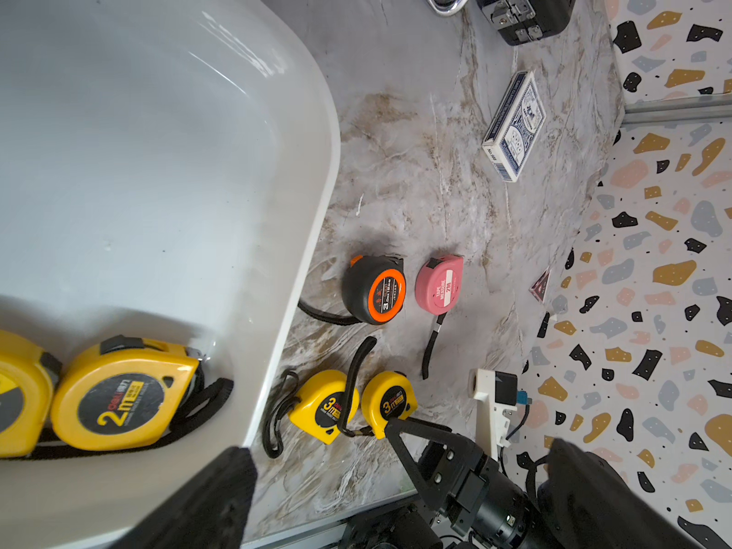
end effector tip to the box near column 521, row 115 distance ... 368 mm.
TCP advance needed to reach the black strap near column 438, row 323 ... 245 mm.
measured fingertip distance to the pink tape measure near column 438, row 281 ... 245 mm.
the black strap near column 438, row 323 left/right of gripper ... Right.
